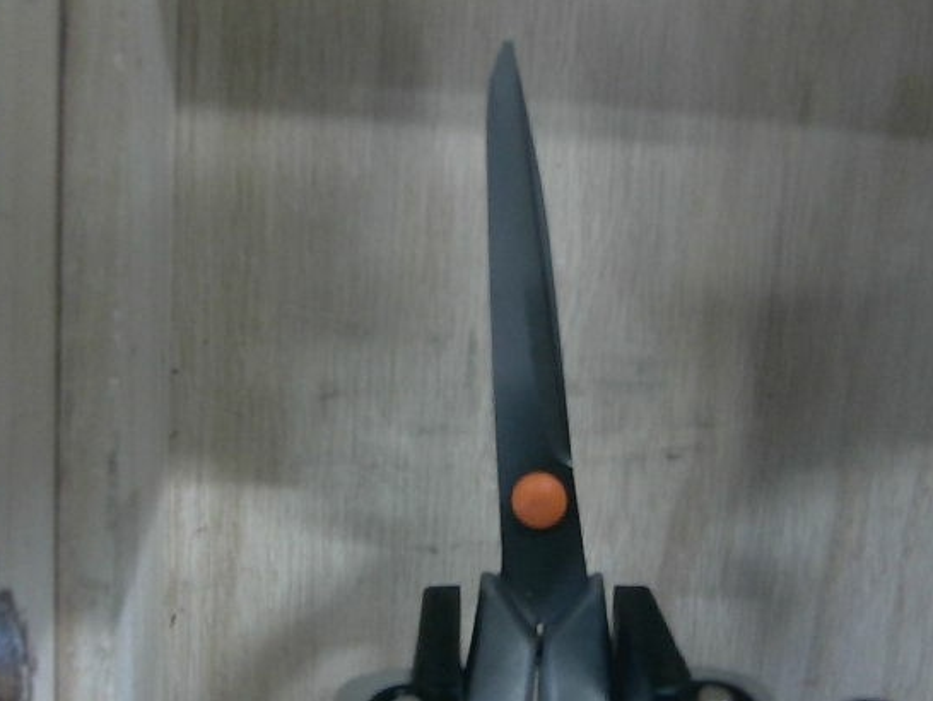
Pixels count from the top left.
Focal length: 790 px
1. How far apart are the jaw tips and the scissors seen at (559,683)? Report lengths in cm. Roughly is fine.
Approximately 2 cm.
